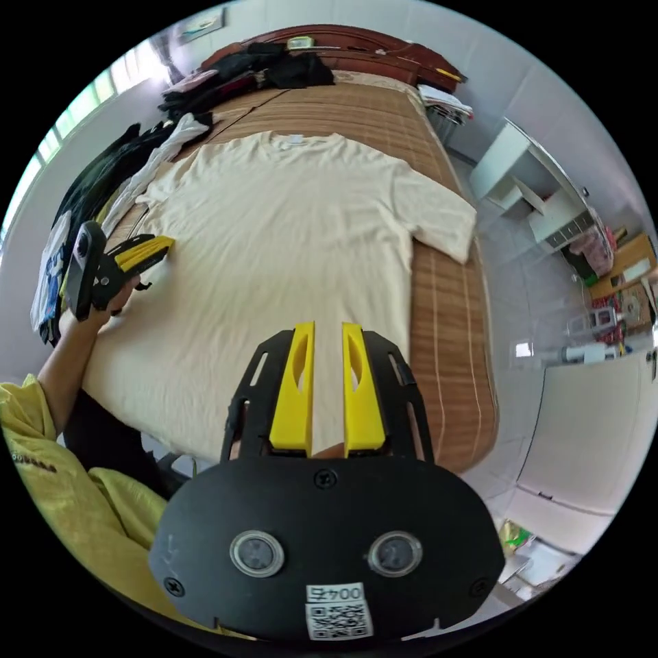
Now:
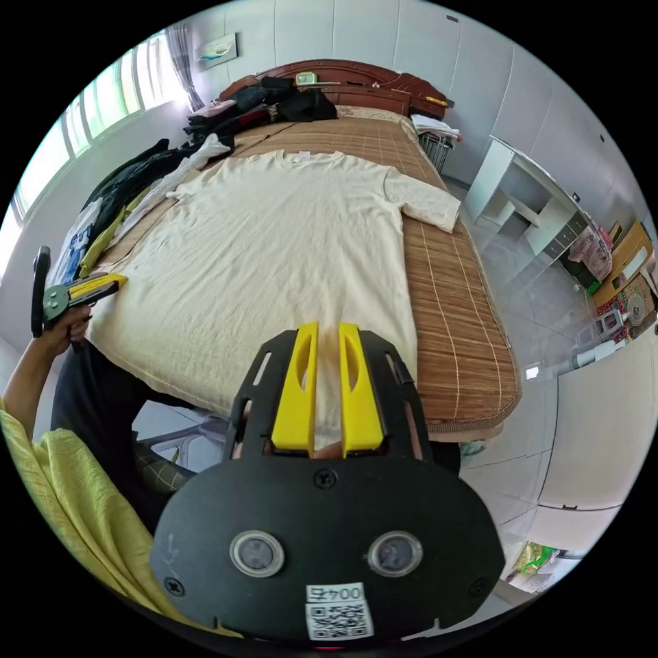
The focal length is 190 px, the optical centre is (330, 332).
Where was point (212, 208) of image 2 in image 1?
[187, 223]
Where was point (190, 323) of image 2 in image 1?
[194, 399]
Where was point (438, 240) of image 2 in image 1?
[447, 275]
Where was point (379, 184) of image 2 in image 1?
[386, 186]
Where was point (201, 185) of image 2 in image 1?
[174, 185]
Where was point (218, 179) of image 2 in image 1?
[192, 177]
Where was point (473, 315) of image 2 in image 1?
[467, 375]
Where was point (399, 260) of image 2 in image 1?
[404, 315]
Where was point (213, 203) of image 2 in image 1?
[187, 215]
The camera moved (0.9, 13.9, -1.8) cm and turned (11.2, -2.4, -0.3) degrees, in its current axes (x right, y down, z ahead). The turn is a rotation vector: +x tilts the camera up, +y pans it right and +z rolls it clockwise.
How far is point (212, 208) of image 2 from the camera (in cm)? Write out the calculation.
In image 1: (187, 223)
Lens distortion: too large to triangulate
Depth by eye ≈ 35.2 cm
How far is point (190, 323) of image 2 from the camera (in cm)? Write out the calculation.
In image 1: (194, 399)
Lens distortion: too large to triangulate
Depth by eye ≈ 21.1 cm
